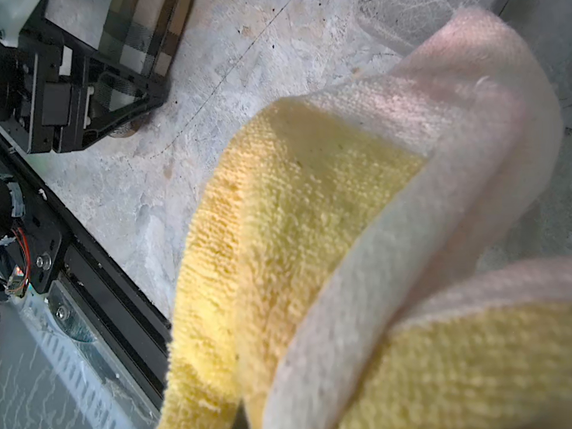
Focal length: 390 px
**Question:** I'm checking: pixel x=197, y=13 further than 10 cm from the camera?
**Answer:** yes

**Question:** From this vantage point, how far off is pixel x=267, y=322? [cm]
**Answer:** about 7.7 cm

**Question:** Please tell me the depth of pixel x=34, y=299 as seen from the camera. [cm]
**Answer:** about 42.5 cm

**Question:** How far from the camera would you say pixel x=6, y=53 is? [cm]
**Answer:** about 23.4 cm

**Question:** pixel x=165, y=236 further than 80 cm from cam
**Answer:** no

